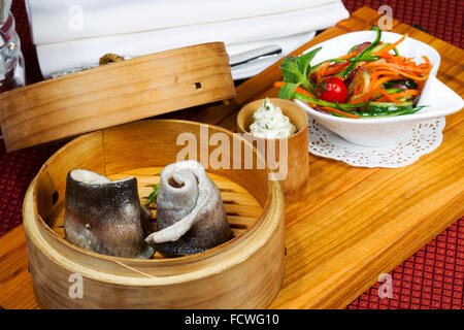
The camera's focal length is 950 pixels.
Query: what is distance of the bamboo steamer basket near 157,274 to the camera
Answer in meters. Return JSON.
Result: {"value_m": 0.598}
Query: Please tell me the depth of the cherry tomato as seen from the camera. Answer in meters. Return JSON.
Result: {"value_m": 0.772}
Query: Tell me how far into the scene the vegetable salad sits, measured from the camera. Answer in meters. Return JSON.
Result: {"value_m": 0.783}
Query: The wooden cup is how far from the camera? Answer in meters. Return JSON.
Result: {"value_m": 0.709}
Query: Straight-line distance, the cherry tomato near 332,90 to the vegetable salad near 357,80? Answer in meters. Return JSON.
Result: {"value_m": 0.026}
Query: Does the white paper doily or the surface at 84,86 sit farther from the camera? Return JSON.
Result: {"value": "white paper doily"}
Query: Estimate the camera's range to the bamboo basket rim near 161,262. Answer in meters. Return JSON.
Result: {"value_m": 0.592}
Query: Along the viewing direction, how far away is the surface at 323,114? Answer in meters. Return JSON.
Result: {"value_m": 0.751}
